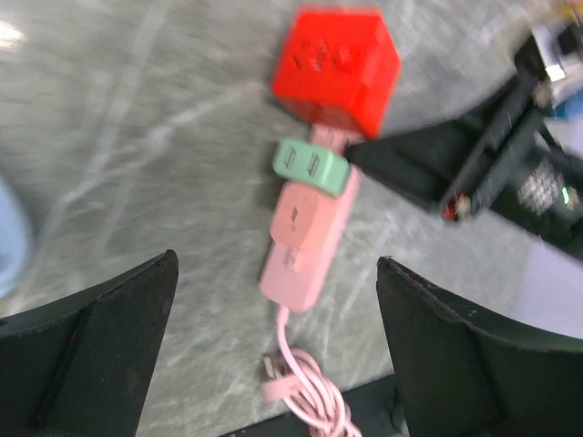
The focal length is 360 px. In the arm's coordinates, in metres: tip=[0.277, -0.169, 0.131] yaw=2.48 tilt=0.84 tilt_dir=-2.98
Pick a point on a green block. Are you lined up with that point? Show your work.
Green block: pixel (301, 161)
Going straight down, the gripper lands at: (173, 202)
Error right in the picture ≈ 0.069 m
Error up in the picture ≈ 0.028 m
Picture right, in the arm's axes = (cos(yaw), sin(yaw)) = (cos(2.48), sin(2.48)) = (-0.789, 0.614)
Picture up, in the arm's axes = (-sin(yaw), cos(yaw)) = (-0.614, -0.789)
Move = error right × picture right + error up × picture up = 0.069 × (-0.789, 0.614) + 0.028 × (-0.614, -0.789) = (-0.072, 0.020) m
Goal = tip + move = (0.277, -0.169) + (-0.072, 0.020) = (0.205, -0.149) m
Length of the move = √((-0.072)² + 0.020²) = 0.075 m
Lined up (within 0.02 m)? 0.075 ≥ 0.02, so no
